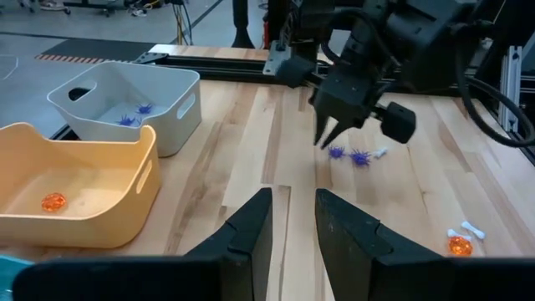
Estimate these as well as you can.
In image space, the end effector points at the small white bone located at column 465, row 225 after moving down.
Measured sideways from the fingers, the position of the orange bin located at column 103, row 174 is 9.7 inches left.
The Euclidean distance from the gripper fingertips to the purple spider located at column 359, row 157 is 12.9 inches.
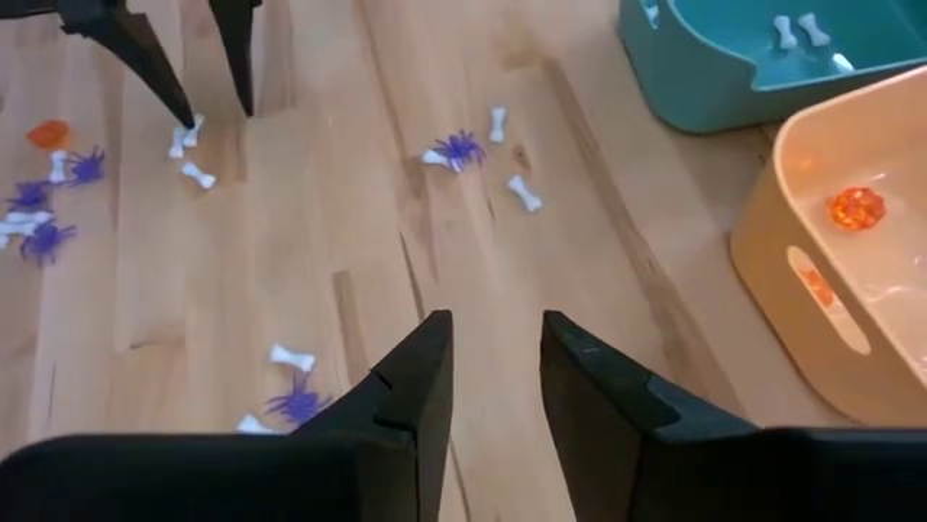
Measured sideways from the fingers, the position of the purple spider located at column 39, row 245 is 10.9 inches left.
